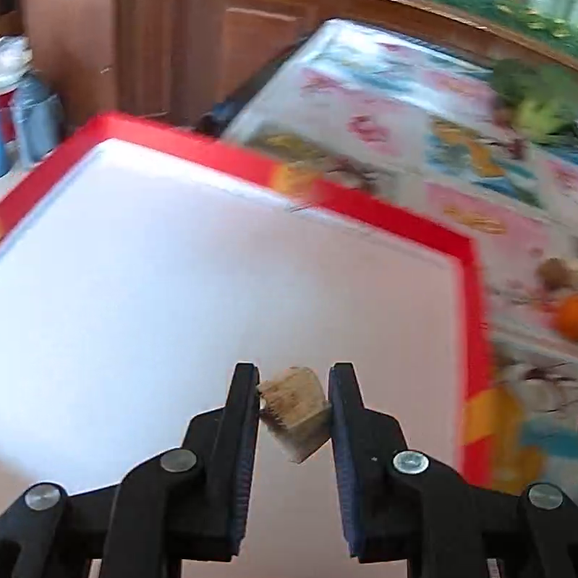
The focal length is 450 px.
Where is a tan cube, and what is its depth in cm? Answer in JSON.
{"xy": [296, 417], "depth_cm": 10.5}
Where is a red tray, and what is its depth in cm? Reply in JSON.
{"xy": [166, 152], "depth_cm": 28.0}
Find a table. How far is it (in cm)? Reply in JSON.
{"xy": [549, 181], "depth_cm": 41.0}
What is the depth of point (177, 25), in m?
1.29
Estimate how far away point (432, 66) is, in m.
0.57
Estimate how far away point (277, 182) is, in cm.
27.5
